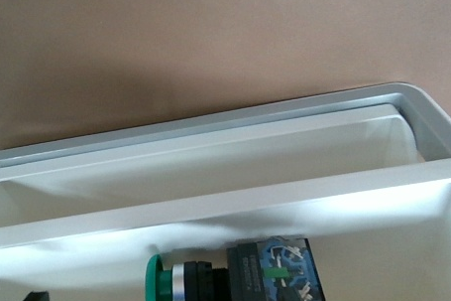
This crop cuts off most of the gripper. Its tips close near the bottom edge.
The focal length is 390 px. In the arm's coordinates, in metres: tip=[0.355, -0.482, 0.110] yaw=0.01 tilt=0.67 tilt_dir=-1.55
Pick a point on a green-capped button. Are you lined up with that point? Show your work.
Green-capped button: pixel (197, 293)
Where the gripper would land, going straight down: (166, 288)
Offset right in the picture ≈ 0.013 m
Offset up in the picture ≈ 0.000 m
Picture right, in the arm's axes = (cos(yaw), sin(yaw)) = (cos(0.01), sin(0.01)) = (1.000, 0.010)
Picture up, in the arm's axes = (-sin(yaw), cos(yaw)) = (-0.010, 1.000)
Move = offset right × picture right + offset up × picture up = 0.013 × (1.000, 0.010) + 0.000 × (-0.010, 1.000) = (0.013, 0.000) m
New position = tip + move = (0.355, -0.482) + (0.013, 0.000) = (0.368, -0.482) m
Distance to move = √(0.013² + 0.000²) = 0.013 m
Lined up (within 0.02 m)? 0.013 < 0.02, so yes
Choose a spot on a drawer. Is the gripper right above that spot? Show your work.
Drawer: pixel (366, 207)
Where the gripper would land, going straight down: (166, 288)
Offset right in the picture ≈ 0.085 m
Offset up in the picture ≈ 0.028 m
Picture right, in the arm's axes = (cos(yaw), sin(yaw)) = (cos(0.01), sin(0.01)) = (1.000, 0.010)
Picture up, in the arm's axes = (-sin(yaw), cos(yaw)) = (-0.010, 1.000)
Move = offset right × picture right + offset up × picture up = 0.085 × (1.000, 0.010) + 0.028 × (-0.010, 1.000) = (0.085, 0.029) m
New position = tip + move = (0.355, -0.482) + (0.085, 0.029) = (0.440, -0.453) m
Distance to move = √(0.085² + 0.029²) = 0.090 m
Lined up (within 0.02 m)? 0.090 ≥ 0.02, so no
